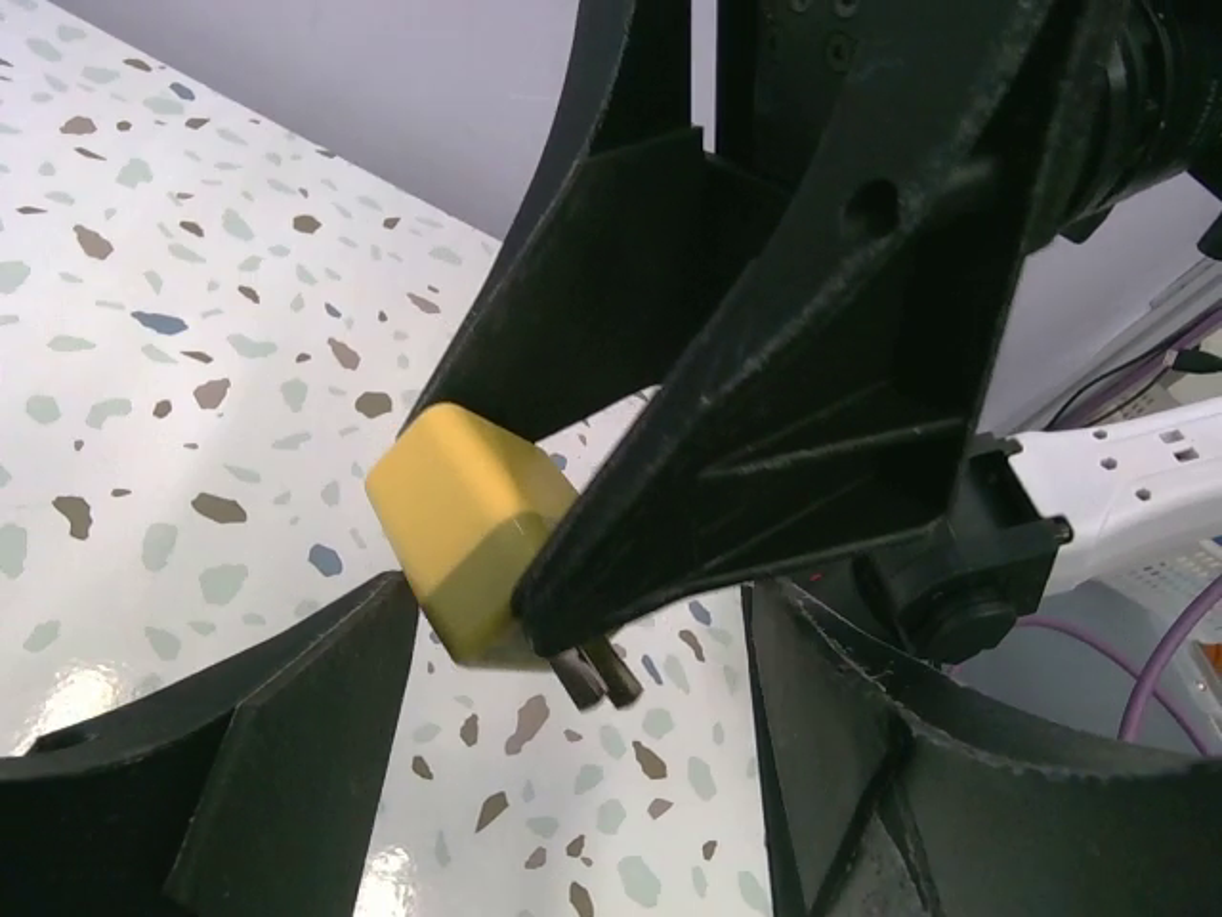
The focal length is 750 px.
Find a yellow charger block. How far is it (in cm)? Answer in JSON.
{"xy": [468, 497], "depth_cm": 12.7}
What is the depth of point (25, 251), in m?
0.320
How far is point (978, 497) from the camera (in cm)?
32.9
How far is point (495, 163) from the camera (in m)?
0.526
